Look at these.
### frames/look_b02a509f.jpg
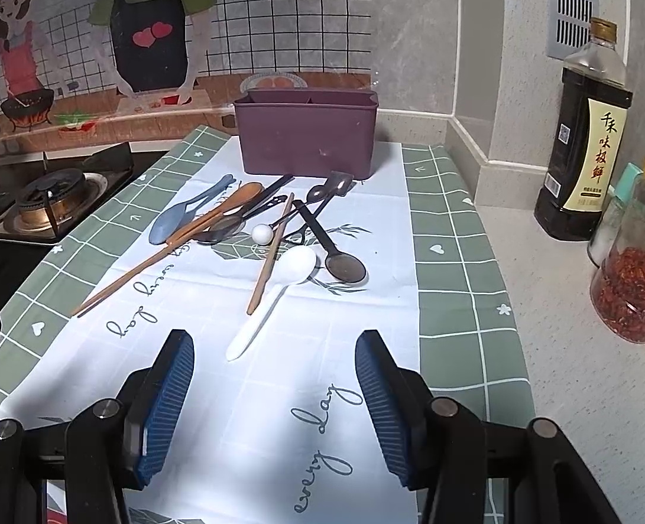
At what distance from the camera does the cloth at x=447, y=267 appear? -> 13.3 in
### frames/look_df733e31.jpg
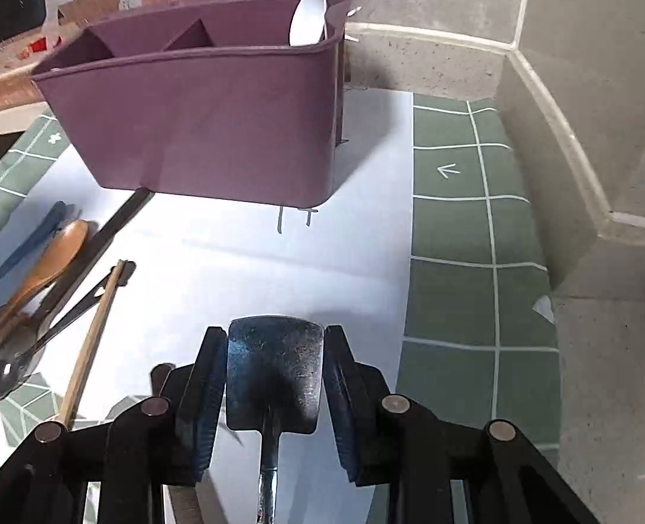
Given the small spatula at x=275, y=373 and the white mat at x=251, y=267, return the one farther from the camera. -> The white mat
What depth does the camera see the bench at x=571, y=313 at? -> 6.9 in
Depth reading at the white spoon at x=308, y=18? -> 6.7 in
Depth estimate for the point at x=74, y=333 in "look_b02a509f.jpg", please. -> 10.2 in
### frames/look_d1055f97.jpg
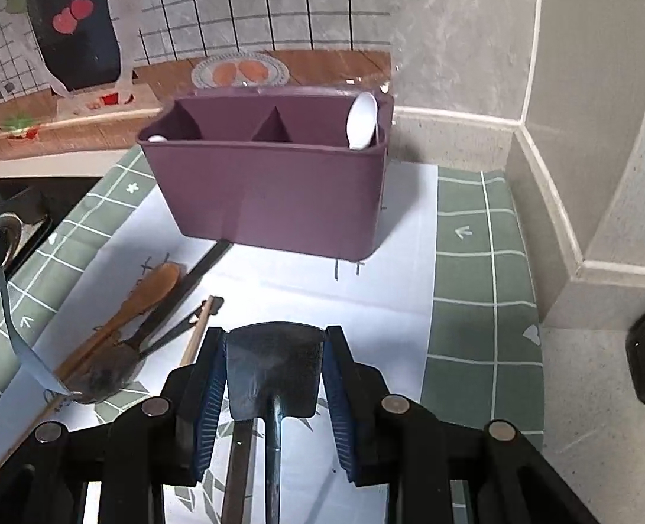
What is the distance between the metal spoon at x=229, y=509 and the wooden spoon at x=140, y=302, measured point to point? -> 6.8 in
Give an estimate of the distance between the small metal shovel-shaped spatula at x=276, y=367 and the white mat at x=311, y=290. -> 6.0 in
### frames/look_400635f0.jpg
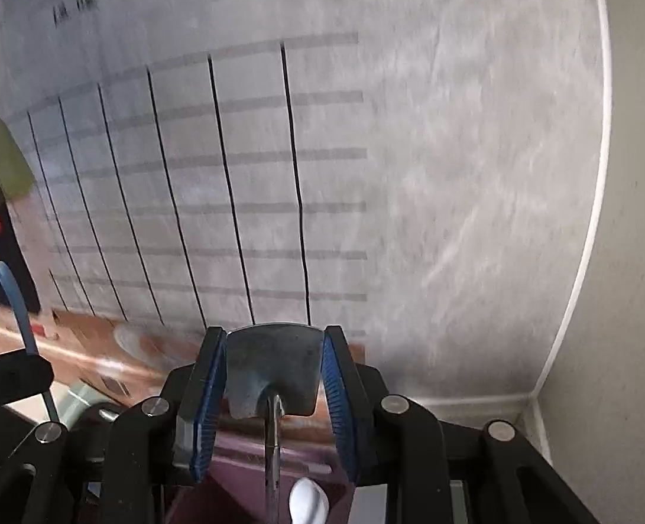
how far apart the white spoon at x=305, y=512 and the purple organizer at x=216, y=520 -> 3.1 in
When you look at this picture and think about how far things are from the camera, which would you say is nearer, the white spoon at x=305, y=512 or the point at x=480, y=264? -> The white spoon at x=305, y=512
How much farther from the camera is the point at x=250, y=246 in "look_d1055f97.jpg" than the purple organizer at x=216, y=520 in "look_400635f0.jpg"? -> 4.2 in
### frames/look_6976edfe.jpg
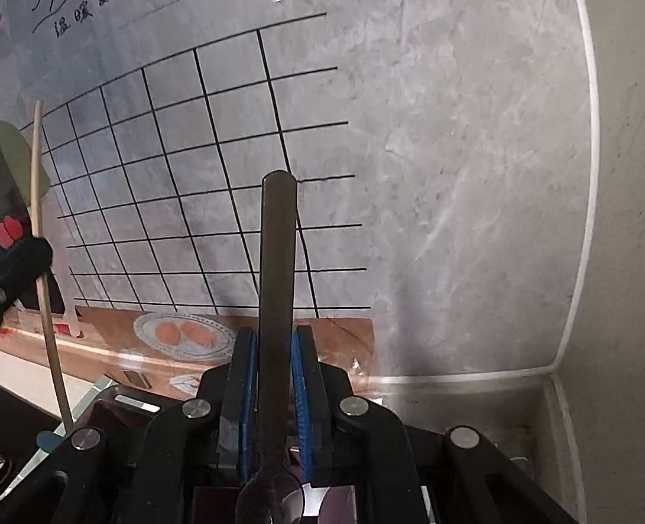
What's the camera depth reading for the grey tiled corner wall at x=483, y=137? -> 6.8 in
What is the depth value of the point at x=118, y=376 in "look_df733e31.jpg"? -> 6.1 in
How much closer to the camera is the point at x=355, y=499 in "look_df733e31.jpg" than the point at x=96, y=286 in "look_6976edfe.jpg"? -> 6.7 in
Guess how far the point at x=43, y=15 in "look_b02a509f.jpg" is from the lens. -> 18.0 in
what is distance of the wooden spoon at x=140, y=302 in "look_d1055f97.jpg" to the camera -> 10.3 in
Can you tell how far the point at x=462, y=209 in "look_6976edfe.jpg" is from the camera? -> 7.8 in
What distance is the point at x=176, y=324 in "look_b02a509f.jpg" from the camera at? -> 11.1 in
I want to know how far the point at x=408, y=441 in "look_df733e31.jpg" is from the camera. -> 2.7 in
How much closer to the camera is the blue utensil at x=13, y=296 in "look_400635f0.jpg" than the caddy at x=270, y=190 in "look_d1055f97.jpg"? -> 4.4 in
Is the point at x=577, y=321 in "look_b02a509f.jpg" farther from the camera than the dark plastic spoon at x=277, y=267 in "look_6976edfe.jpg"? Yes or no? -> Yes
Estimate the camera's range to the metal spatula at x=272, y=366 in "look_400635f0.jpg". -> 4.6 in
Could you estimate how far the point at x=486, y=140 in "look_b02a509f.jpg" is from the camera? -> 16.5 in
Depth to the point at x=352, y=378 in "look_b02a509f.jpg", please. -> 9.7 in
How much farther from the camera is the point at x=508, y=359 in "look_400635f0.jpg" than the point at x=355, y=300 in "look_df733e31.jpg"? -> 2.4 in
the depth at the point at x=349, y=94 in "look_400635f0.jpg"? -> 6.7 in
